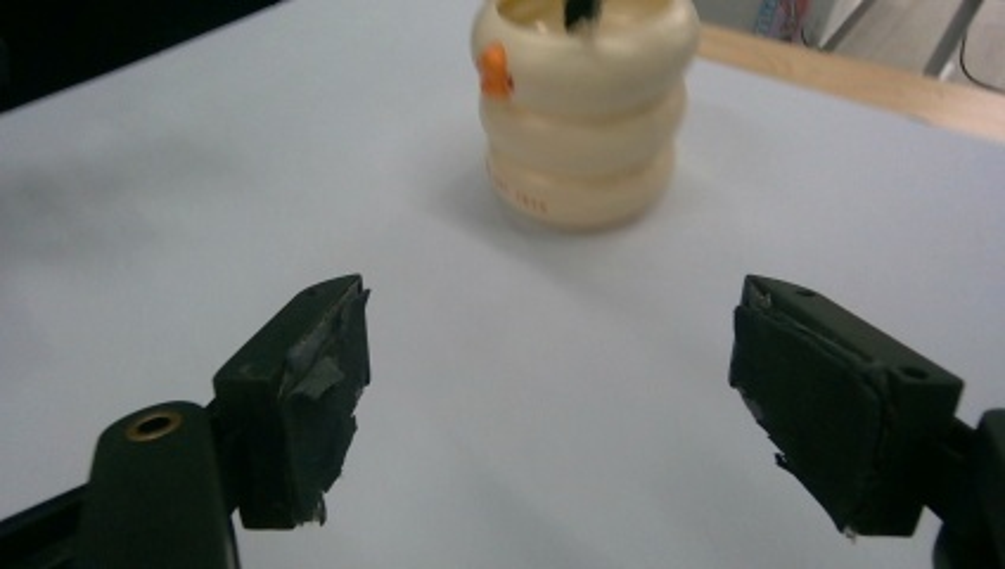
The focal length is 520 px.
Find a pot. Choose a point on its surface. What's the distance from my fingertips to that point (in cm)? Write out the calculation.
Where the fingertips would meet: pixel (542, 314), depth ≈ 11.2 cm
Pot: pixel (581, 112), depth ≈ 21.3 cm
Ahead = object depth - fingertip depth = 21.3 - 11.2 = 10.1 cm
Right of the fingertips ≈ 2.4 cm
Down from the fingertips ≈ -7.7 cm
Distance = sqrt(ahead^2 + right^2 + down^2) = sqrt(10.1^2 + 2.4^2 + (-7.7)^2) = 12.9 cm
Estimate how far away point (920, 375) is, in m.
0.07
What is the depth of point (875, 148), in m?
0.29
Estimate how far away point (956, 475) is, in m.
0.06
